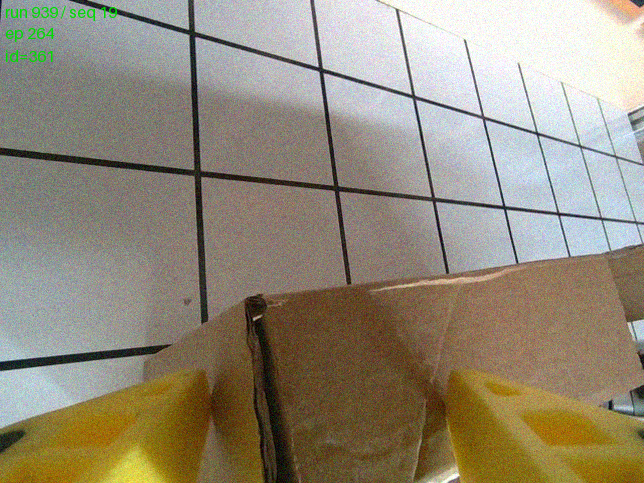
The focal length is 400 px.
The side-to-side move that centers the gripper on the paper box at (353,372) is 0.5 centimeters right.
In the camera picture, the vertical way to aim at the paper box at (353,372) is up.
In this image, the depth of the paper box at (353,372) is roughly 8.1 centimeters.
